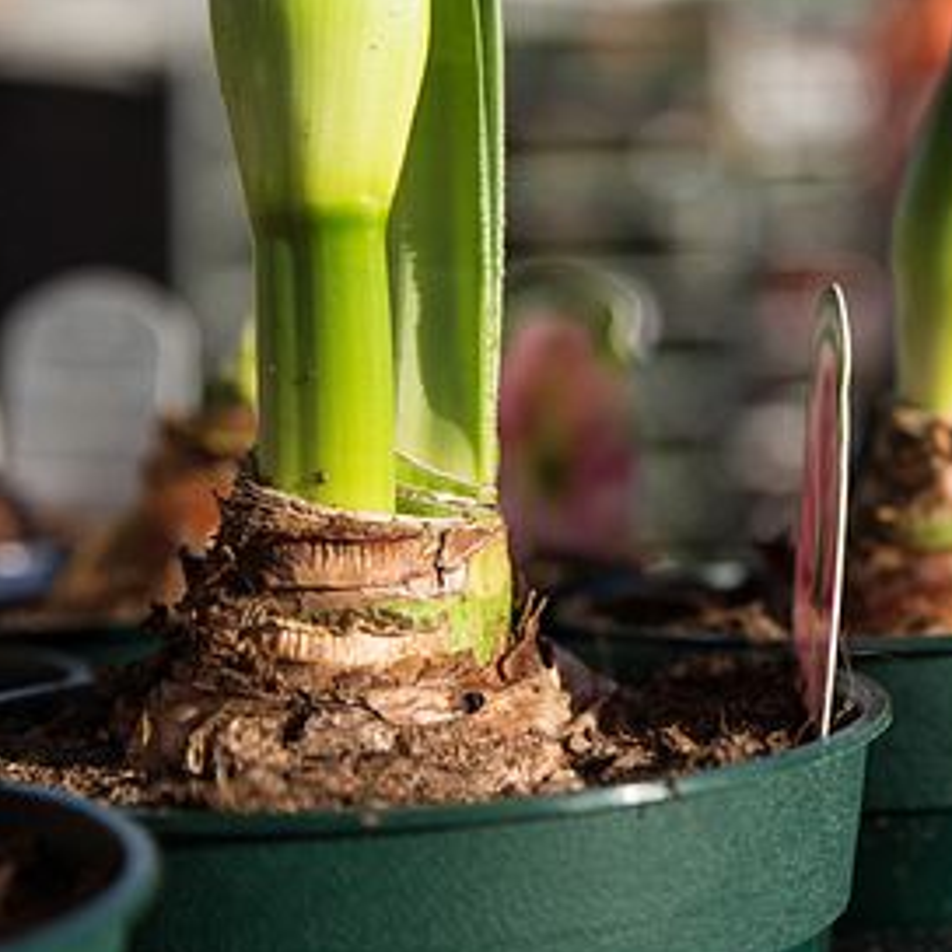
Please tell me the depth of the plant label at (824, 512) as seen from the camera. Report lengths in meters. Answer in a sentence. It's roughly 0.582 metres from the lens.
